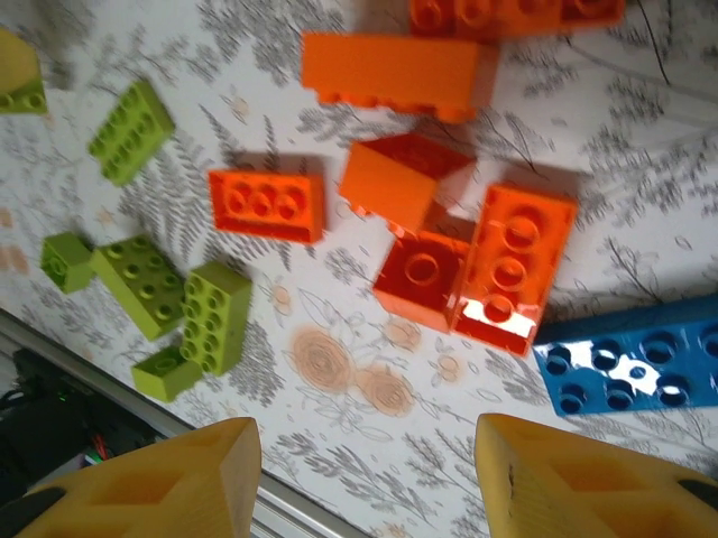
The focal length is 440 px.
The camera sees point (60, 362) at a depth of 0.42 metres.
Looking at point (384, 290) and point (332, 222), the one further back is point (332, 222).
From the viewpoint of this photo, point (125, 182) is 0.27 metres away.
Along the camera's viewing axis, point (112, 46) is 0.24 metres out.
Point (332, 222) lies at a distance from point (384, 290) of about 0.05 metres.
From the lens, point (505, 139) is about 0.16 metres away.
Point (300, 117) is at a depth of 0.20 metres.
